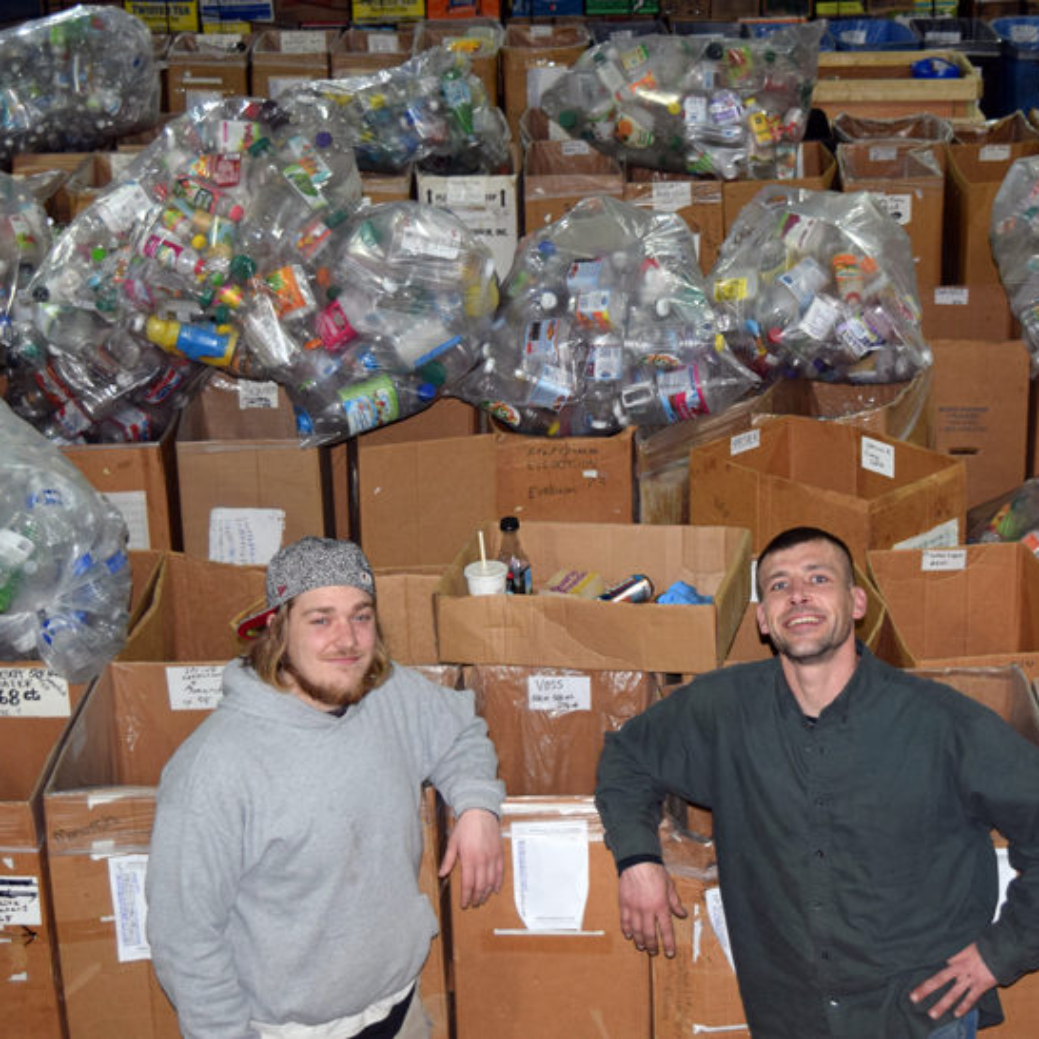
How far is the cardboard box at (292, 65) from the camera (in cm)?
609.0
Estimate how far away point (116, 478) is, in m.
3.748
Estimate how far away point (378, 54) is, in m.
6.387
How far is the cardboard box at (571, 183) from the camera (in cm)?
475.8
